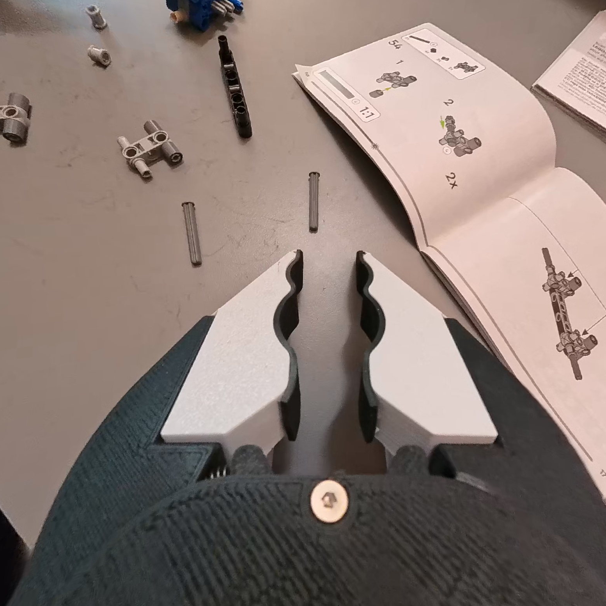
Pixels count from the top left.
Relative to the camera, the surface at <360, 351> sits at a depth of 0.15 m.
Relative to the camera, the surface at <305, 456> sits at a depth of 0.14 m.
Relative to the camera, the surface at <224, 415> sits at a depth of 0.07 m.
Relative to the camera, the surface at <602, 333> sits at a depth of 0.15 m.
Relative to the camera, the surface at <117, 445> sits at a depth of 0.07 m.
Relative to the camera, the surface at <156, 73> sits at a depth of 0.18 m.
